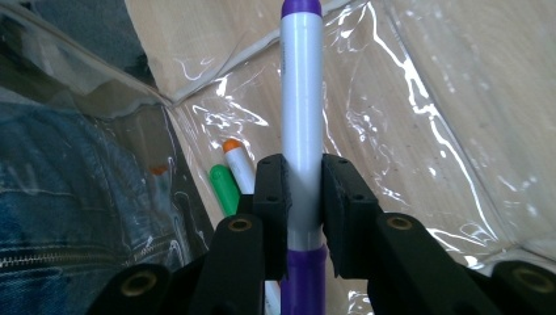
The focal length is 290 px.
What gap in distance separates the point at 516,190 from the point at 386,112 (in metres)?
0.11

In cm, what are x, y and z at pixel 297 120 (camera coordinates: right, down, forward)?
(0.8, -1.4, 11.0)

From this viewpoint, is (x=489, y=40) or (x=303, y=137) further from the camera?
(x=489, y=40)

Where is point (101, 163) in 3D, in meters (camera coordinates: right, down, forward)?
(-0.172, 0.006, 0.277)

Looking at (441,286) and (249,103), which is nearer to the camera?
(441,286)

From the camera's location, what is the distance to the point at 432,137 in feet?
0.74

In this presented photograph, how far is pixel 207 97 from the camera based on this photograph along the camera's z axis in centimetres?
24.9

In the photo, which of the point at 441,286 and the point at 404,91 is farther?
the point at 404,91

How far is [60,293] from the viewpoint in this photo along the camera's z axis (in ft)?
0.67

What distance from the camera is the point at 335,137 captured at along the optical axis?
0.23m

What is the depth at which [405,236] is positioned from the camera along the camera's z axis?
0.07 metres

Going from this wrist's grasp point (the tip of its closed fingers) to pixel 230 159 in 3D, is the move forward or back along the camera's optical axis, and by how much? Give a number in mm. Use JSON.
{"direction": "forward", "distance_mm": 120}

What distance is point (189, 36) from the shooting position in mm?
253

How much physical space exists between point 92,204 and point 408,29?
1.021 ft

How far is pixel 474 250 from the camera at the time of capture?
0.22m

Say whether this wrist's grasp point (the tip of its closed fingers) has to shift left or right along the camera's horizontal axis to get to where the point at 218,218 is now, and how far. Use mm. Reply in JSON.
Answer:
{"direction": "left", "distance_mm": 59}

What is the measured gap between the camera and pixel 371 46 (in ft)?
0.77

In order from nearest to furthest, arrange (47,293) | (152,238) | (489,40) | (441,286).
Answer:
1. (441,286)
2. (47,293)
3. (489,40)
4. (152,238)

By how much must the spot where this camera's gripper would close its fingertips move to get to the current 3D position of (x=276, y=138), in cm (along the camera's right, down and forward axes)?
(-1.0, -2.2, 12.8)

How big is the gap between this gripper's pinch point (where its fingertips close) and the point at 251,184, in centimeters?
12.0

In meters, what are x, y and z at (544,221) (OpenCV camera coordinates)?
(0.200, 0.048, 0.212)

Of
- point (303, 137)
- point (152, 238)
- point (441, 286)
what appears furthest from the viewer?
point (152, 238)

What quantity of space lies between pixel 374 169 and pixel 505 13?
0.16m

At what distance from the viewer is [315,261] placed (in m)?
0.11

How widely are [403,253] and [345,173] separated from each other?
1.43 inches

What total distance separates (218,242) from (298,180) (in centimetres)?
5.0

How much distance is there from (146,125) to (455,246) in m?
0.28
